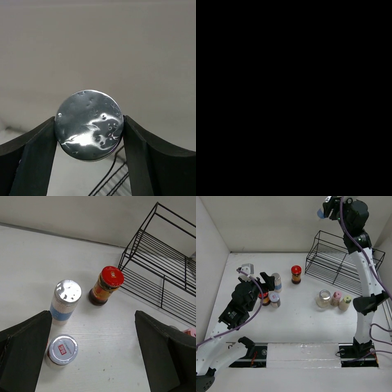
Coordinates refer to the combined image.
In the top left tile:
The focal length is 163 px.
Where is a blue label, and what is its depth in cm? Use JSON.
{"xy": [88, 125], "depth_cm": 12.9}
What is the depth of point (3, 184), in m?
0.064
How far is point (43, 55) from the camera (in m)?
0.484
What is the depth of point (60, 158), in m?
0.698
